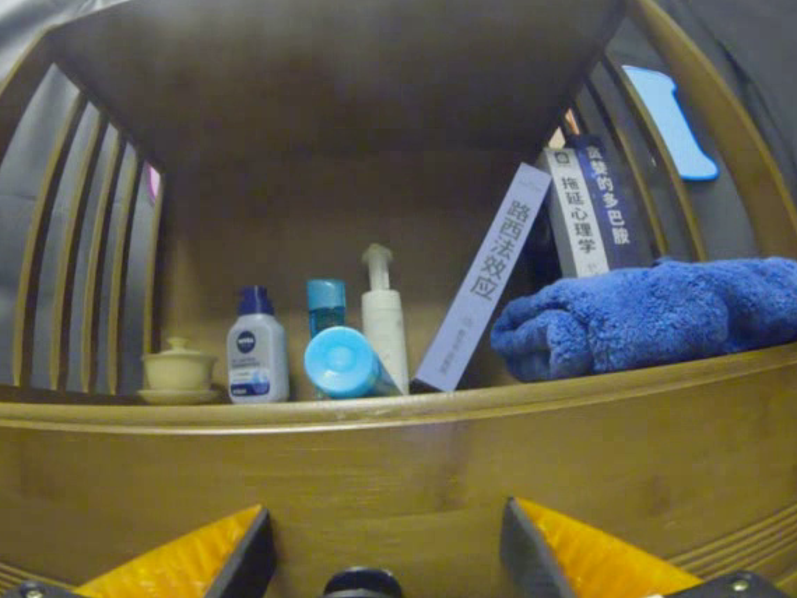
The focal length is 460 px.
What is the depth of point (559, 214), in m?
0.391
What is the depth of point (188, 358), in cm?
43.1
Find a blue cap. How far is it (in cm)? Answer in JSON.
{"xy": [344, 369], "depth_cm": 19.4}
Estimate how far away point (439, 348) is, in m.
0.360
